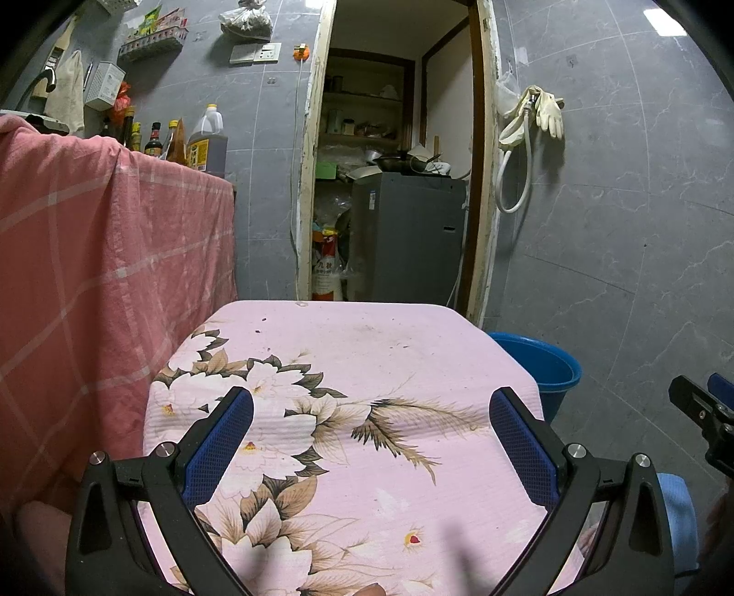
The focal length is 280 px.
Between the pink floral cloth seen at column 367, row 367 and the surface at column 351, row 513, the distance is 0.182 m.
The scene depth at the surface at column 576, row 159 is 0.662 m.
The z-distance from the camera to the pink floral cloth seen at column 367, row 367 is 0.321 m.
The distance between the lens and the surface at column 323, row 254 is 1.836 m.
In the depth comparison of the surface at column 579, row 287 and the surface at column 319, row 167, the closer one is the surface at column 579, row 287.
Measured from the camera, the farther of the surface at column 351, row 513 and the surface at column 170, row 130 is the surface at column 170, row 130.
